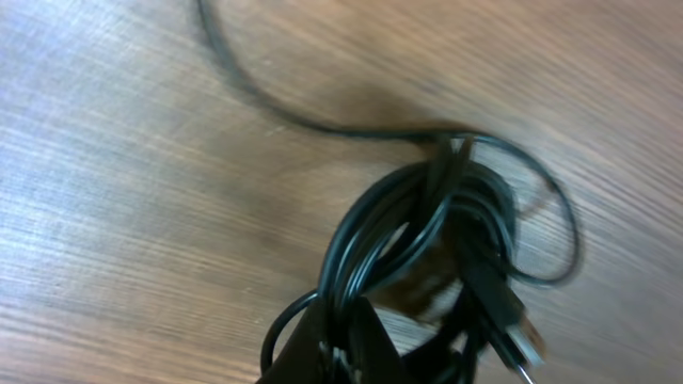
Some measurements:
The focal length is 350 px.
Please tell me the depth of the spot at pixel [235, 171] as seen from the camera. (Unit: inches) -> 4.6 in.
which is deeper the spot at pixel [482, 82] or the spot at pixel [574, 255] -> The spot at pixel [574, 255].
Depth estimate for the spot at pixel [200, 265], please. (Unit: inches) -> 5.0 in.
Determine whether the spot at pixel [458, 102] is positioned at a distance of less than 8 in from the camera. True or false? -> True.
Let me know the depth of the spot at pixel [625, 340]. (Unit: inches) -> 7.0 in.
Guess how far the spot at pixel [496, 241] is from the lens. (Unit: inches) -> 5.0 in.
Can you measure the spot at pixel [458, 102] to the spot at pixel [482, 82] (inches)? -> 0.4 in.
